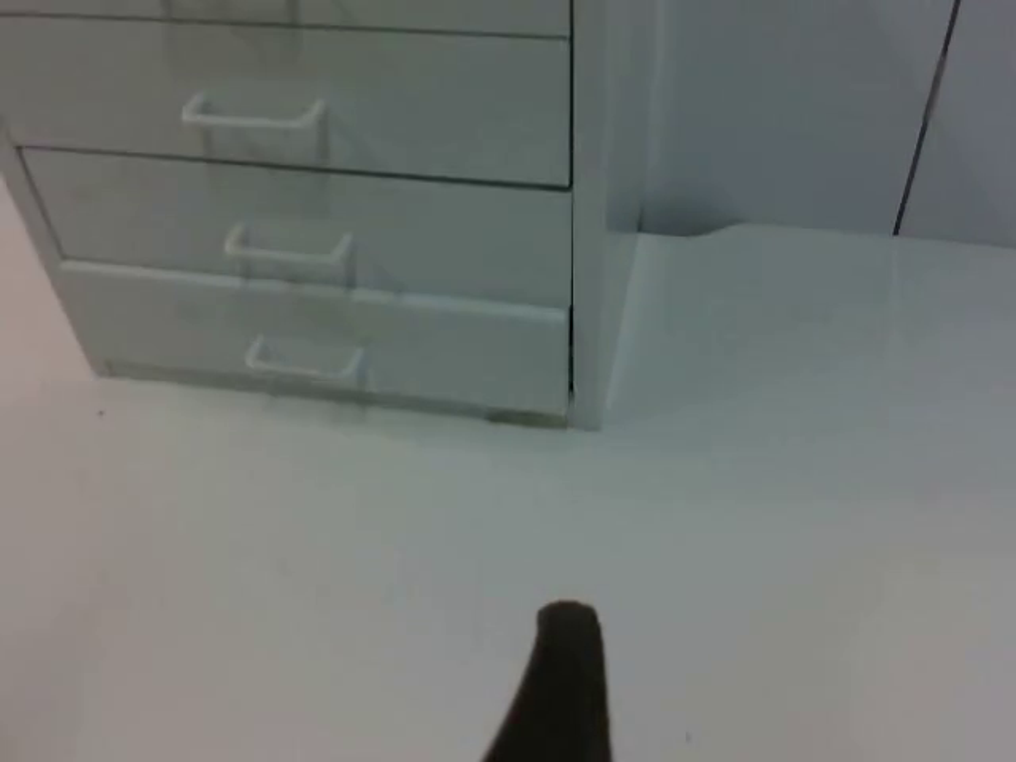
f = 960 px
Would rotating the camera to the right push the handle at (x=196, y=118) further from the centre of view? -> yes
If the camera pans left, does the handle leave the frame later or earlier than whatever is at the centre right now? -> later
